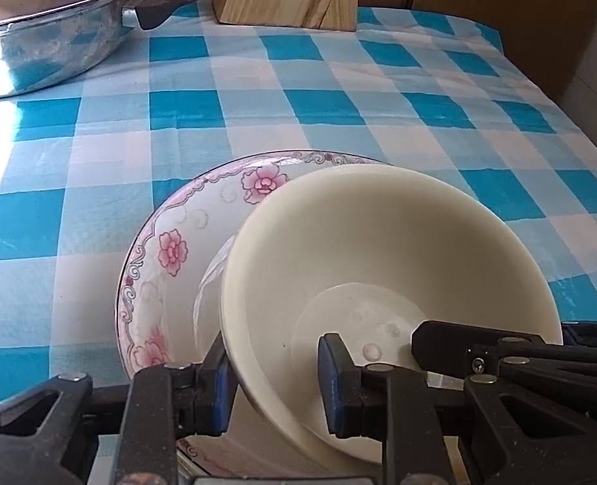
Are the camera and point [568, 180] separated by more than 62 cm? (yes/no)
no
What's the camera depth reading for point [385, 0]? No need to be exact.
approximately 58 cm
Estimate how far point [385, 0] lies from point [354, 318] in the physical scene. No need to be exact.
approximately 54 cm
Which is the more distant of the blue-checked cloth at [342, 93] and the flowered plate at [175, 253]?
the blue-checked cloth
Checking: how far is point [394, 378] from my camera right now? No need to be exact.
approximately 10 cm
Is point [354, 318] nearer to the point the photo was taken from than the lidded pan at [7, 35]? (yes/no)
yes
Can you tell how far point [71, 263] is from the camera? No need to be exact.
approximately 24 cm
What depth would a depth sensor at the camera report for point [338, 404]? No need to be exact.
approximately 10 cm
